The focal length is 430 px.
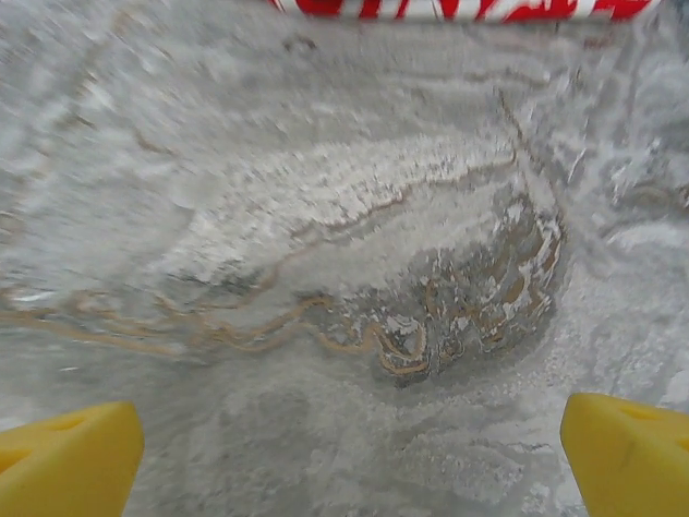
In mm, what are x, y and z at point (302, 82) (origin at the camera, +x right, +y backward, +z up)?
(-18, -183, 76)

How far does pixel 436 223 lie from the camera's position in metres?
0.168

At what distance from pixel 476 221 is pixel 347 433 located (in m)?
0.096

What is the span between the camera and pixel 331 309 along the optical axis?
148 millimetres

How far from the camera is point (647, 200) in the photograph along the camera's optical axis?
0.193m

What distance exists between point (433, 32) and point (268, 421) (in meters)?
0.192

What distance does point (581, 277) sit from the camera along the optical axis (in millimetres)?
171

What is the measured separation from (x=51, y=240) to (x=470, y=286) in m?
0.147

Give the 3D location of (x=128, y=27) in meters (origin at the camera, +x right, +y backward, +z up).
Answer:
(-0.091, -0.177, 0.097)

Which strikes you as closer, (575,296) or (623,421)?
(623,421)

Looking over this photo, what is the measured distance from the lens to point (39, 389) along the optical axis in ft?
0.405

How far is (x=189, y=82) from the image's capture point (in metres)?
0.172

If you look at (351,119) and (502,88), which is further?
(502,88)

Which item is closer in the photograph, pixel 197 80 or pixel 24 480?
pixel 24 480

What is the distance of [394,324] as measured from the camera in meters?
0.150

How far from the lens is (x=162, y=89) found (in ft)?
0.554

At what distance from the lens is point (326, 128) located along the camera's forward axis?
0.176 metres

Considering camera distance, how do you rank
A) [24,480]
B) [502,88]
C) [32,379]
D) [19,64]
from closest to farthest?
[24,480] → [32,379] → [19,64] → [502,88]

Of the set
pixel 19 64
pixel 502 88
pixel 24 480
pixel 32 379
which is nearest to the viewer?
pixel 24 480

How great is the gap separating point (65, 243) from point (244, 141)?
7.2cm

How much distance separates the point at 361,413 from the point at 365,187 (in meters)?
0.085

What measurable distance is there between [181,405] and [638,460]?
4.53 inches

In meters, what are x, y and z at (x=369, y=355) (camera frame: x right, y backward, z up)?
(0.008, -0.145, -0.033)
